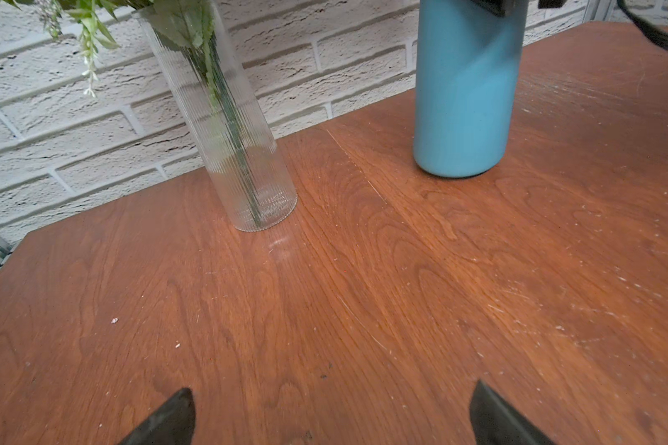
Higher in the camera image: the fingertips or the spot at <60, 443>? the fingertips
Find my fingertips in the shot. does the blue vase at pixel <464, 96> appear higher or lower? higher
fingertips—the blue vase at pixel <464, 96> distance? 0.266m
